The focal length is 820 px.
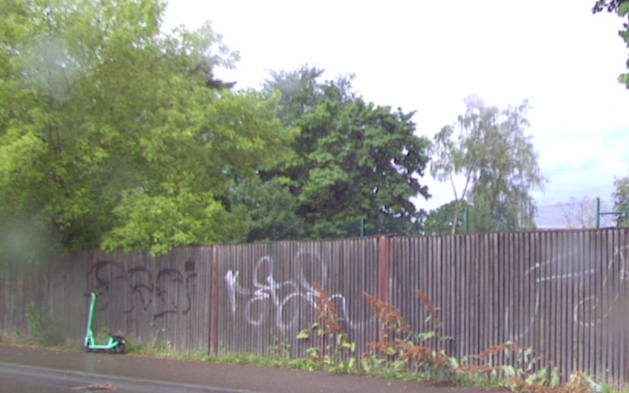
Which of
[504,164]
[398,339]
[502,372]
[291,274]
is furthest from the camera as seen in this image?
[504,164]

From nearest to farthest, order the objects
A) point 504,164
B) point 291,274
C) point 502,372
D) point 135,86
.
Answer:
point 502,372 → point 291,274 → point 135,86 → point 504,164

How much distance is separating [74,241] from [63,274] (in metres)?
0.87

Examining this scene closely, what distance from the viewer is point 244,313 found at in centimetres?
1448

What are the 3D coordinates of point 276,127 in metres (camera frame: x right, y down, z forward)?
(-0.90, -1.68, 21.12)

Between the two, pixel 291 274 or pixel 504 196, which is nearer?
pixel 291 274

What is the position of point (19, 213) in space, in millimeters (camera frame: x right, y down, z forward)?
(-5737, 359, 16892)

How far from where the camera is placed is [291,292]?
1373 cm

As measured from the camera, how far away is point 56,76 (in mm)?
19708

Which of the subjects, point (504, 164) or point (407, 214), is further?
point (504, 164)

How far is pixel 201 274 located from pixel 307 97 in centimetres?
5497

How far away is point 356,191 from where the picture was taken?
214ft

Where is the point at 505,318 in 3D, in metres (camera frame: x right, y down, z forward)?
(2.62, 1.62, 10.89)

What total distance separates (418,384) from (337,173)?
52418 mm

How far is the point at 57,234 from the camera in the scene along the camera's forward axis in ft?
63.5

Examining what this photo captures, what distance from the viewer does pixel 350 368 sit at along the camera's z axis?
476 inches

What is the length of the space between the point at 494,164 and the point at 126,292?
213 feet

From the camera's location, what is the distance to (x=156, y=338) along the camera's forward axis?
1618cm

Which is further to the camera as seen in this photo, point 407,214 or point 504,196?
point 504,196

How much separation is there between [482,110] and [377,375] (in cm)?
6758

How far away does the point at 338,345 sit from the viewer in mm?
12862

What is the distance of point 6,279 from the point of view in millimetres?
20308

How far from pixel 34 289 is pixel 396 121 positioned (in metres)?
52.2
